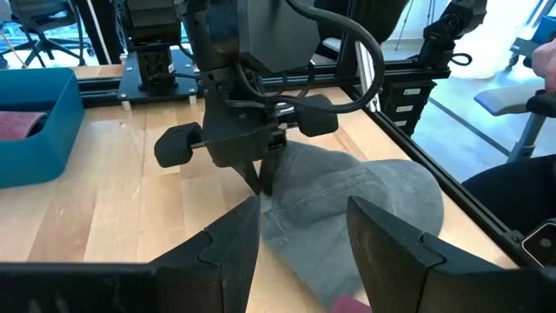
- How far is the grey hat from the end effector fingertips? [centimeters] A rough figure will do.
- 16 centimetres away.
